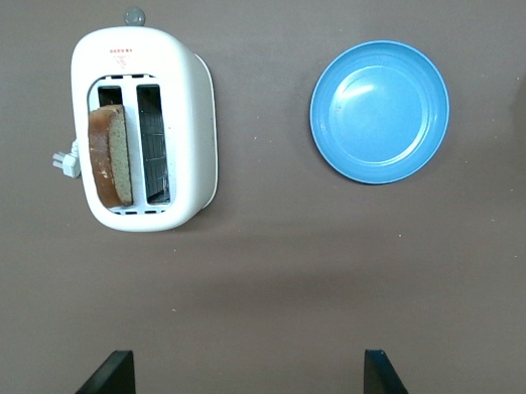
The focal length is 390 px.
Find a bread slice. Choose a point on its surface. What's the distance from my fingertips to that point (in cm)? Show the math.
Where the fingertips would meet: pixel (250, 358), depth ≈ 16.4 cm
Bread slice: pixel (107, 126), depth ≈ 37.3 cm
Forward = object depth - fingertip depth = 37.3 - 16.4 = 20.9 cm
Right of the fingertips ≈ -15.1 cm
Down from the fingertips ≈ -14.3 cm
Total distance = √(forward² + right² + down²) = √(20.9² + (-15.1)² + (-14.3)²) = 29.5 cm
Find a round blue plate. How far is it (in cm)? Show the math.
Location: (380, 98)
Edges: (329, 162), (430, 61)
Size in the image = √((430 - 329)² + (162 - 61)²) = 143 px
Real size ≈ 19.7 cm
Depth = focal length · real size / size in the image = 390 · 19.7 / 143 = 53.7 cm
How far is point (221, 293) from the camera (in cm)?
62.8
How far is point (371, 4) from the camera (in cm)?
54.7
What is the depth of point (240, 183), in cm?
59.4
